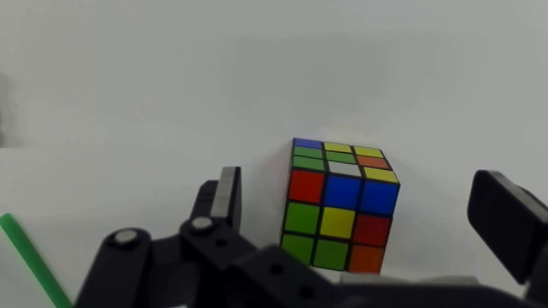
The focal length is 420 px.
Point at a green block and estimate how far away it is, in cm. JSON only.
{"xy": [331, 250], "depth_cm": 21.4}
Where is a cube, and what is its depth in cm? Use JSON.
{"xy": [344, 183], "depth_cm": 20.4}
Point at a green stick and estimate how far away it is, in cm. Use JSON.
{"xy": [11, 229], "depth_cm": 28.4}
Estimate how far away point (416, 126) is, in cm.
24.8
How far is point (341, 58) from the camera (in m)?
0.240
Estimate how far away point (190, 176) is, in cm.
26.8
